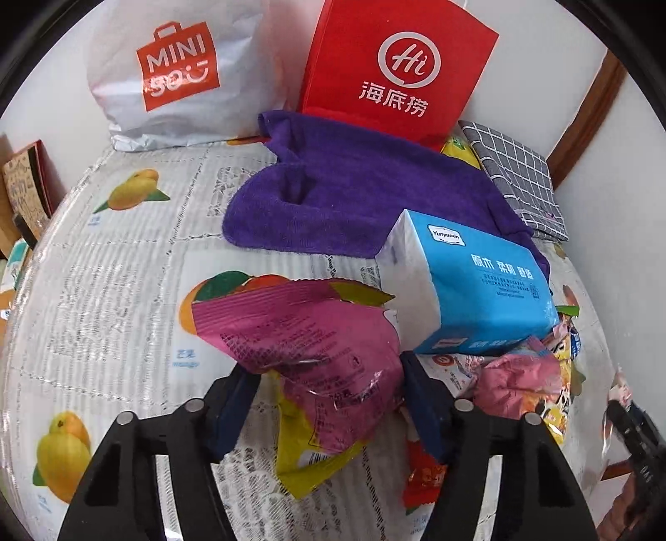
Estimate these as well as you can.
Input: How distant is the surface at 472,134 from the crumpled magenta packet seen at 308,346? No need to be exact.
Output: 477 mm
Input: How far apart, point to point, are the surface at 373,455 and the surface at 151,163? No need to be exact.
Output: 336 mm
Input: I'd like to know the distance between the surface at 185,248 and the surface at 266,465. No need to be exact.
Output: 153 mm
